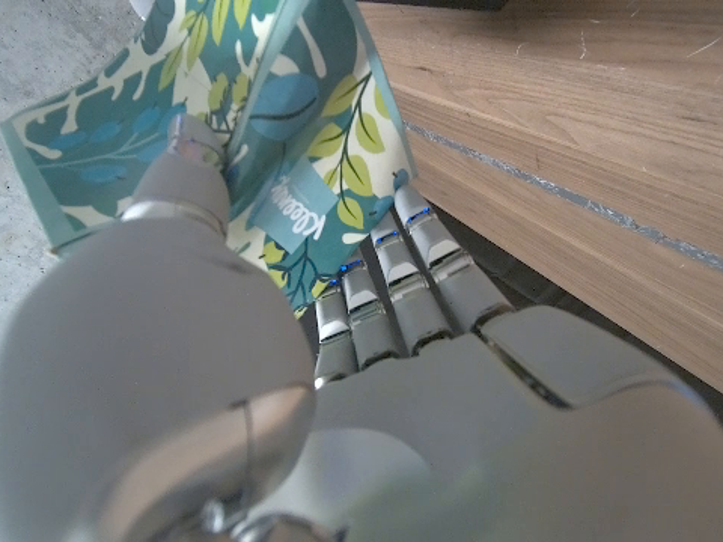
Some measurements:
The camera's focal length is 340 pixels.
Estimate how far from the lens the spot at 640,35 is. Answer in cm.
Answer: 20.3 cm
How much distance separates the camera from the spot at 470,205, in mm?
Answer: 636 mm
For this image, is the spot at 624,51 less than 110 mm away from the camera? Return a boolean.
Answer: False
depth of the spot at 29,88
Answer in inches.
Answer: 28.1 in
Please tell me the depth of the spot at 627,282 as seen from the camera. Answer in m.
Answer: 0.407 m
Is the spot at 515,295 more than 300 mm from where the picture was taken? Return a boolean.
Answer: True
